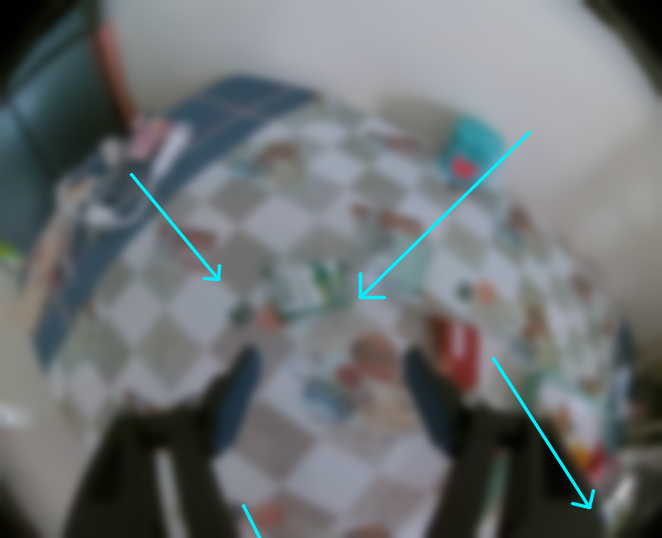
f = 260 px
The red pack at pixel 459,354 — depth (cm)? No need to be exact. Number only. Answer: 21
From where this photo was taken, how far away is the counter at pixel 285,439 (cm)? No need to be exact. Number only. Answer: 20
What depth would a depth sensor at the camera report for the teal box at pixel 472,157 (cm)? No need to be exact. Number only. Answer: 28
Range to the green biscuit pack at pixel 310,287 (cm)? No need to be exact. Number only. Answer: 23
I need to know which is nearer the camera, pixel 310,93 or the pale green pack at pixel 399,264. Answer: pale green pack at pixel 399,264
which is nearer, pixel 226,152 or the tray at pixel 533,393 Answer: tray at pixel 533,393
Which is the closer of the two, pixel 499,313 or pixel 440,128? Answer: pixel 499,313
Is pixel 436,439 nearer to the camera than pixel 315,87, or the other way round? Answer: pixel 436,439
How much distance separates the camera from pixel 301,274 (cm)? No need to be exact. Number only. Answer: 23
